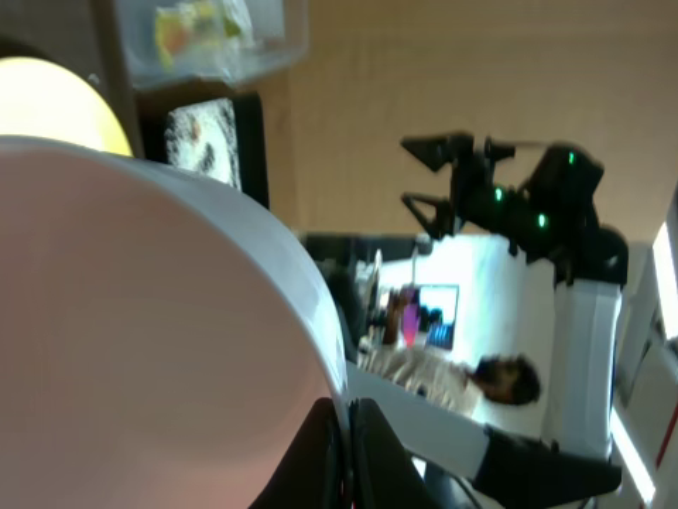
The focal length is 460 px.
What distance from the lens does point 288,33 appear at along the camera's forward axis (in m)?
0.644

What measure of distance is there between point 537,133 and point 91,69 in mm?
822

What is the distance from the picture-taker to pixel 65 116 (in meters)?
0.333

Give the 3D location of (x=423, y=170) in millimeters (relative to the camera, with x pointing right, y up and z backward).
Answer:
(181, 180, -988)

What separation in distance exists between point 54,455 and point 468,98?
3.030 ft

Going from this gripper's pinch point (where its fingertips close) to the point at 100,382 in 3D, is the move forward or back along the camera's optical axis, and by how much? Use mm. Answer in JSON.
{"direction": "forward", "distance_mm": 39}

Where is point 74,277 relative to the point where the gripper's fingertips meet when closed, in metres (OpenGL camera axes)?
(-0.071, 0.028, -0.029)

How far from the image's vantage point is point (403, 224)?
3.445 ft

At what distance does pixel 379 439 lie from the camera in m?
0.073

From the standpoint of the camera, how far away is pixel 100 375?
0.439 ft

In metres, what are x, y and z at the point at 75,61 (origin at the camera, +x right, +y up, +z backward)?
(-0.202, 0.148, -0.349)

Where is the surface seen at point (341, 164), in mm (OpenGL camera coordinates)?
(5, 196, -1007)

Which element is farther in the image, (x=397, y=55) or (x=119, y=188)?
(x=397, y=55)

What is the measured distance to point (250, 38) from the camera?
0.580 m

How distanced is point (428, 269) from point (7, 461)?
3.415 metres

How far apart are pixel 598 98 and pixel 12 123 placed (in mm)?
942

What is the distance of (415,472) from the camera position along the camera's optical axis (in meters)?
0.063

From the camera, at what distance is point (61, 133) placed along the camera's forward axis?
334mm

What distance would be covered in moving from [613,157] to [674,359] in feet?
10.673

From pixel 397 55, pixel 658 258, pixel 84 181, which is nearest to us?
pixel 84 181

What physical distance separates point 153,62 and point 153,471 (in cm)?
40.2

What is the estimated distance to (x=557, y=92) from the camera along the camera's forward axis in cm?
88.1

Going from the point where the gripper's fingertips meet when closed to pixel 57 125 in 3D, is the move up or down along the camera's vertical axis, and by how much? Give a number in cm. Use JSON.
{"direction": "up", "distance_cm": 12.7}

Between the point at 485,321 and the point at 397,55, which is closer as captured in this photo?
the point at 397,55

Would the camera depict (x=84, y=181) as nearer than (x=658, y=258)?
Yes

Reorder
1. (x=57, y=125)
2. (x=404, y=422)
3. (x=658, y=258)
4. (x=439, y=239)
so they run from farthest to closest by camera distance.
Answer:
(x=658, y=258) → (x=439, y=239) → (x=404, y=422) → (x=57, y=125)

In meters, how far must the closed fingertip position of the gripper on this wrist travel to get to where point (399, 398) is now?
0.435
